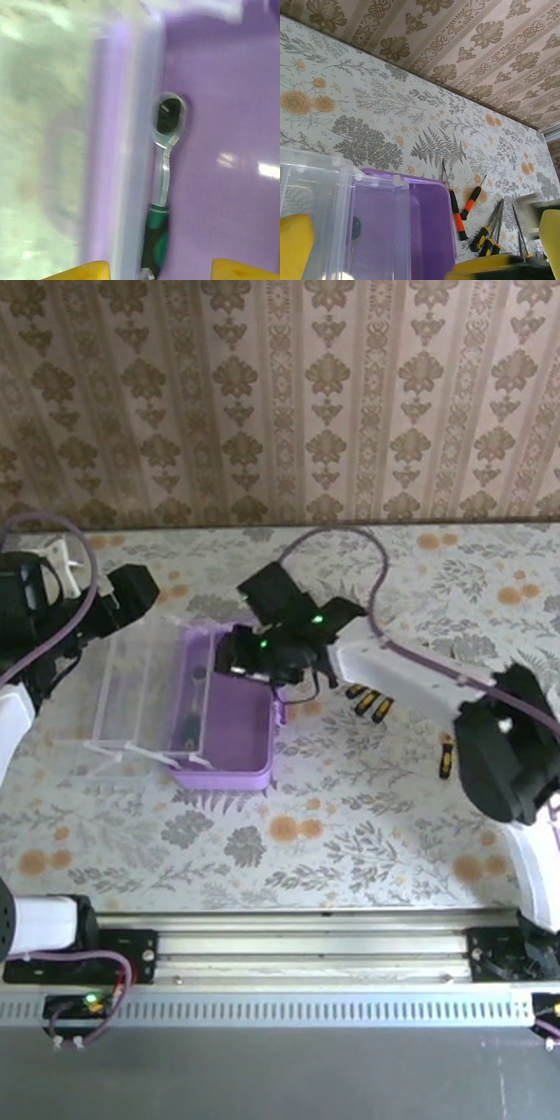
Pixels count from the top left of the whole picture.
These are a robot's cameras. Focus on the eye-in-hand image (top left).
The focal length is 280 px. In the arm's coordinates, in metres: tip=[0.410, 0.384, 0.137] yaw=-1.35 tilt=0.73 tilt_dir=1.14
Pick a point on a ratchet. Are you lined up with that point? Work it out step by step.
Ratchet: pixel (162, 191)
Going straight down, the gripper lands at: (257, 215)
Gap right in the picture ≈ -0.072 m
Gap up in the picture ≈ 0.014 m
Picture right, in the arm's axes = (cos(yaw), sin(yaw)) = (cos(-1.35), sin(-1.35)) = (0.219, -0.976)
Picture up, in the arm's axes = (-sin(yaw), cos(yaw)) = (0.976, 0.219)
Move = gap right × picture right + gap up × picture up = -0.072 × (0.219, -0.976) + 0.014 × (0.976, 0.219) = (-0.002, 0.073) m
Goal = tip + move = (0.410, 0.384) + (-0.002, 0.073) = (0.408, 0.457) m
Distance to move = √((-0.002)² + 0.073²) = 0.073 m
Lined up (within 0.02 m)? 0.073 ≥ 0.02, so no
